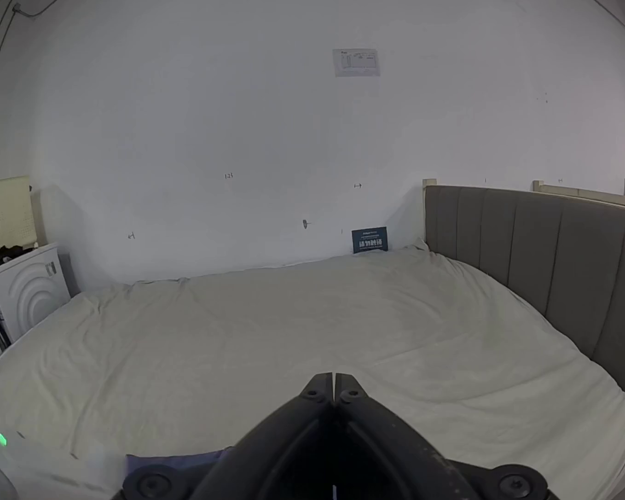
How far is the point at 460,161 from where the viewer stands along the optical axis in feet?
3.938

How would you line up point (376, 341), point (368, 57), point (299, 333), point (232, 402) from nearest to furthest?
1. point (232, 402)
2. point (376, 341)
3. point (299, 333)
4. point (368, 57)

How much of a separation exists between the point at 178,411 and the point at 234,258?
0.951 meters

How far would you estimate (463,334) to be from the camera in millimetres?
484

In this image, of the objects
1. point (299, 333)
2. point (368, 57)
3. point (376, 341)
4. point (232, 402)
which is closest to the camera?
point (232, 402)

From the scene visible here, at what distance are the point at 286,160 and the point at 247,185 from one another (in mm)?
222

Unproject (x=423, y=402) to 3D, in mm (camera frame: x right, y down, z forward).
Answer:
(176, 249, 352)

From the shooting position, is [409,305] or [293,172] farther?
[293,172]

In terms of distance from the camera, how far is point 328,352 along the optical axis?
0.533 m

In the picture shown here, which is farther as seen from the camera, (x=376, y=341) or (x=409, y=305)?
(x=409, y=305)

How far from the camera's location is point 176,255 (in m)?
1.288

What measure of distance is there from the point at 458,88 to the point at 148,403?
1776mm

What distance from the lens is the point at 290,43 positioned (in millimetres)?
1053

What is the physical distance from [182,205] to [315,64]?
0.959 meters

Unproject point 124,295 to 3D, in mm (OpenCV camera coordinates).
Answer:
(-924, 205, 1061)

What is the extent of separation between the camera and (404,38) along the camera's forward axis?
1038 millimetres

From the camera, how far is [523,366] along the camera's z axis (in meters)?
0.341

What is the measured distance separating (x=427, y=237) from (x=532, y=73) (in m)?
1.424

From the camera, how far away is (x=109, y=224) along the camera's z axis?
1.241m

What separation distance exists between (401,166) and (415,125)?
0.235m

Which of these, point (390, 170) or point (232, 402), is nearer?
point (232, 402)

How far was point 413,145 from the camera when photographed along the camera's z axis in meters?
1.186

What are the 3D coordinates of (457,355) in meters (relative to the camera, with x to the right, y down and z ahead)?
(0.282, 0.207, 0.431)
